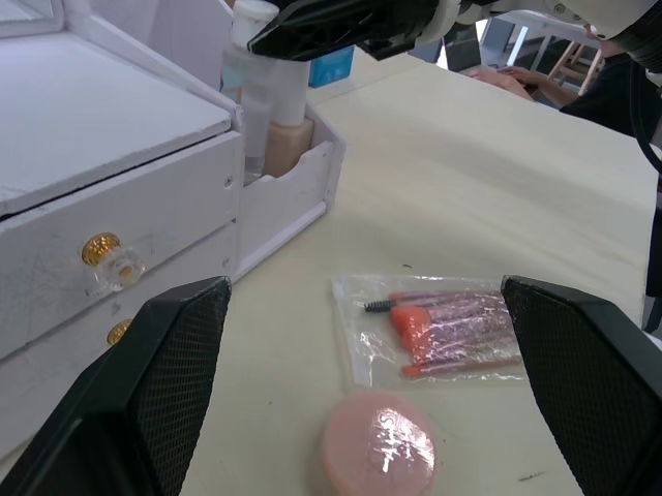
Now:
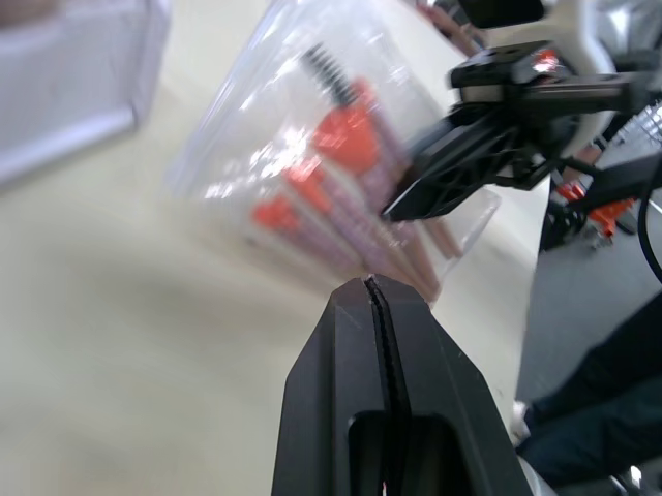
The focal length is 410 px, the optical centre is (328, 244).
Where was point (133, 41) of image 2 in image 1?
[327, 164]
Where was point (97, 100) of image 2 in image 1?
[311, 200]
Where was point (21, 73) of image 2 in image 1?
[286, 193]
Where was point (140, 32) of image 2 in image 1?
[330, 158]
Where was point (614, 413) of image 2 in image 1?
out of view
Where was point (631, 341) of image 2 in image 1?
out of view
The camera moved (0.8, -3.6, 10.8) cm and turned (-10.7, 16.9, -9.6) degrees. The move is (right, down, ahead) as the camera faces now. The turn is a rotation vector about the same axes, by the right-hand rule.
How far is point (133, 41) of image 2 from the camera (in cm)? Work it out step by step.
Same point in image 1: (327, 164)
Lens distortion: small
Without the rotation = (327, 164) rotated by (10.7, -16.9, 9.6) degrees = (221, 65)
Shift in x = 221 - 133 = 88 px
Pixels from centre = 221 - 328 = -107 px
Depth = (focal length * move right - pixels from centre * move ahead) / shift = (410 * 0.8 - (-107) * 10.8) / 88 = (328 - (-1155.6)) / 88 = 1483.6 / 88 = 16.9 cm
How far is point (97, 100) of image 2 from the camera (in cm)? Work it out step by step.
Same point in image 1: (311, 200)
Lens distortion: small
Without the rotation = (311, 200) rotated by (10.7, -16.9, 9.6) degrees = (197, 102)
Shift in x = 197 - 97 = 100 px
Pixels from centre = 197 - 328 = -131 px
Depth = (focal length * move right - pixels from centre * move ahead) / shift = (410 * 0.8 - (-131) * 10.8) / 100 = (328 - (-1414.8)) / 100 = 1742.8 / 100 = 17.4 cm
